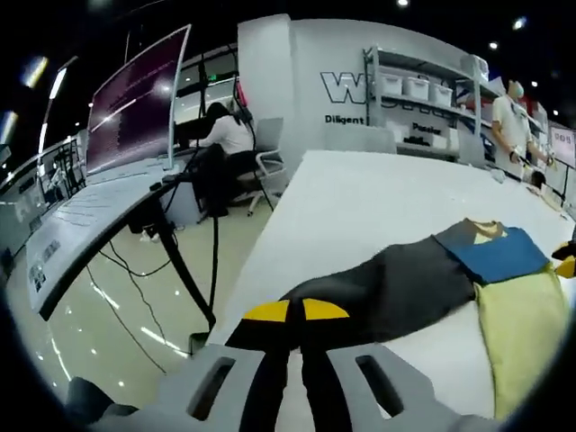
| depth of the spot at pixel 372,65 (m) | 1.77 |
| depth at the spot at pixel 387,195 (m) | 0.42 |
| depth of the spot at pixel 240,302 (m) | 0.19 |
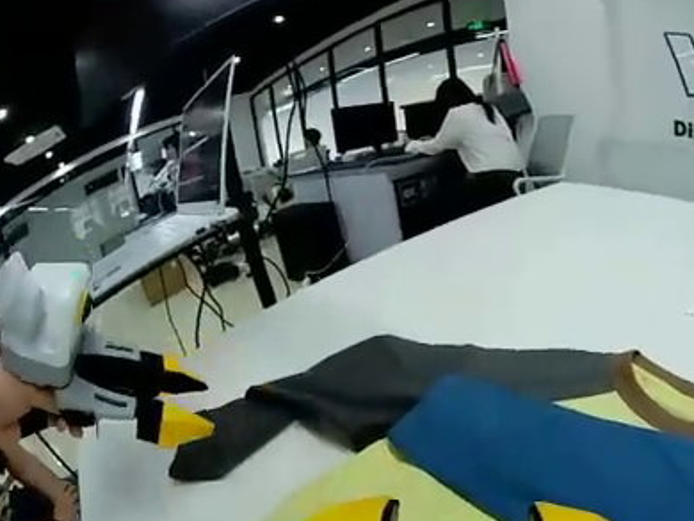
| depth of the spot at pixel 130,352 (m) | 0.28 |
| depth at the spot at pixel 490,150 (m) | 1.87 |
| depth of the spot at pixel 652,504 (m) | 0.12 |
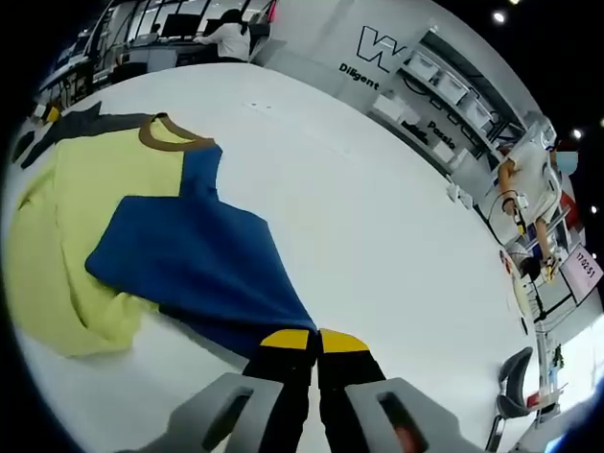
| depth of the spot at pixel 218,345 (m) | 0.11 |
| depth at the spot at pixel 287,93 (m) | 0.54 |
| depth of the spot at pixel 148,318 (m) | 0.10 |
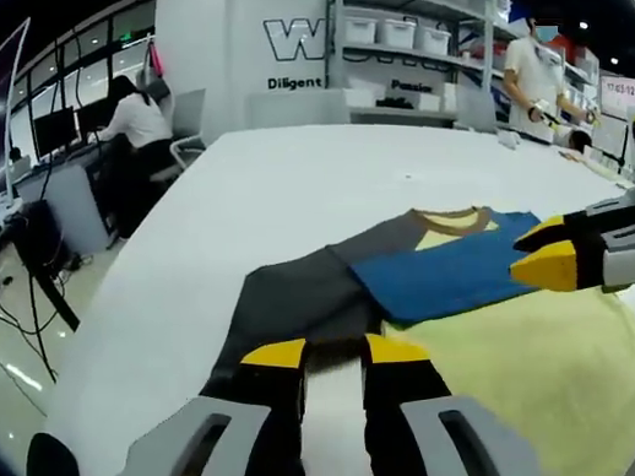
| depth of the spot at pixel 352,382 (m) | 0.16 |
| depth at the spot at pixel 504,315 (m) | 0.19 |
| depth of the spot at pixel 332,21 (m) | 1.83 |
